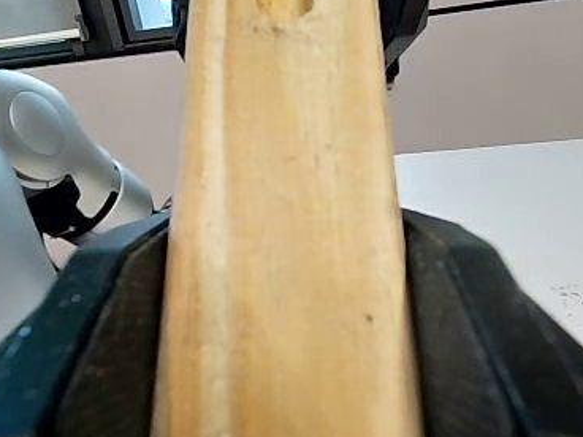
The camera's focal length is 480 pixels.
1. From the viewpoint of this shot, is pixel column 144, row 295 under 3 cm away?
Nope.
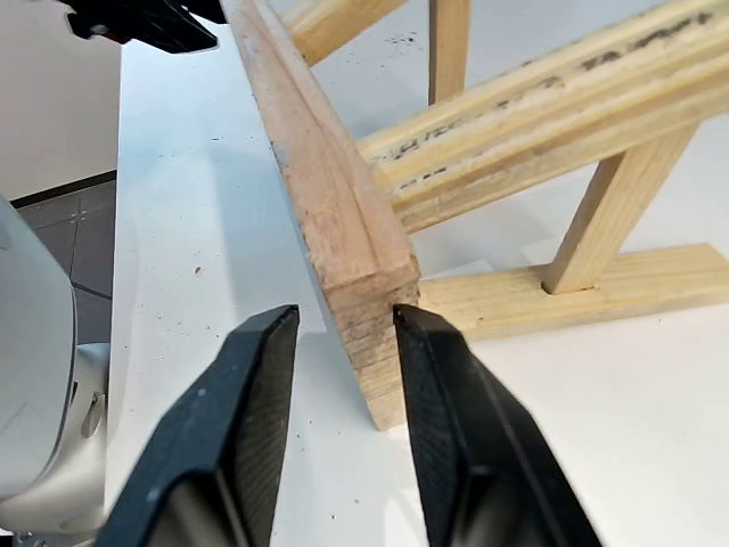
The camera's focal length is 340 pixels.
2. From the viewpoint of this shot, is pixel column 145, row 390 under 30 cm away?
Yep.
